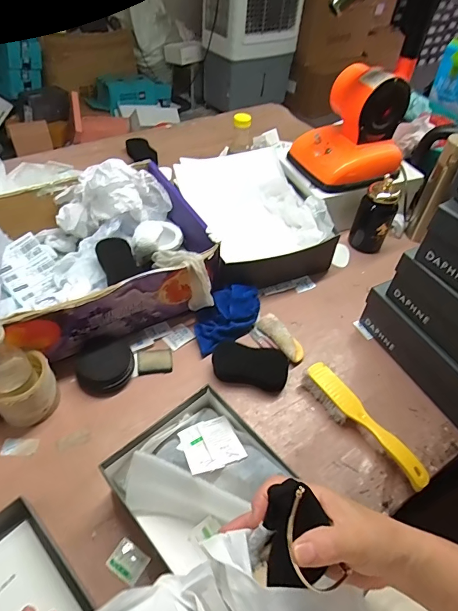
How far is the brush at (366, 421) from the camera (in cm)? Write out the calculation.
Edge pixels: (312, 364), (427, 485)
Actual size across the line of sight ≈ 25.5 cm
Size in the image = √((427 - 312)² + (485 - 364)²) = 167 px
Focal length ≈ 400 px
Distance from the camera = focal length · actual size / size in the image = 400 · 25.5 / 167 = 61.1 cm
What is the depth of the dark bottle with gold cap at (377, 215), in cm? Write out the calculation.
Edge pixels: (390, 177), (358, 251)
Actual size across the line of sight ≈ 18.1 cm
Size in the image = √((390 - 358)² + (251 - 177)²) = 81 px
Distance from the camera = focal length · actual size / size in the image = 400 · 18.1 / 81 = 89.4 cm
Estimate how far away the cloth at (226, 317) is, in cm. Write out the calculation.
Edge pixels: (194, 333), (259, 297)
Actual size across the line of sight ≈ 13.6 cm
Size in the image = √((259 - 194)² + (333 - 297)²) = 74 px
Distance from the camera = focal length · actual size / size in the image = 400 · 13.6 / 74 = 73.5 cm
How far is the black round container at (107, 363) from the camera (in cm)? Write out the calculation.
Edge pixels: (104, 336), (104, 397)
Actual size across the line of sight ≈ 10.1 cm
Size in the image = 397 - 336 = 61 px
Distance from the camera = focal length · actual size / size in the image = 400 · 10.1 / 61 = 66.2 cm
